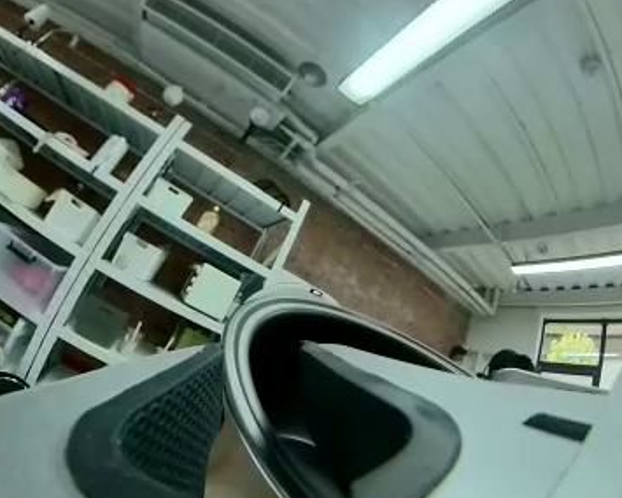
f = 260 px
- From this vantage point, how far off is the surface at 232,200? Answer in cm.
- I'd estimate 189.8cm.
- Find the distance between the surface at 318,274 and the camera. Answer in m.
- Estimated at 2.571m.
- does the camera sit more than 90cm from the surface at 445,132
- Yes.
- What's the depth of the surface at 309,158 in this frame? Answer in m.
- Maybe 2.169m.
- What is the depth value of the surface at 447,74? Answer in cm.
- Somewhere near 140.8cm.
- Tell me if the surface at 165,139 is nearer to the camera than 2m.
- Yes.
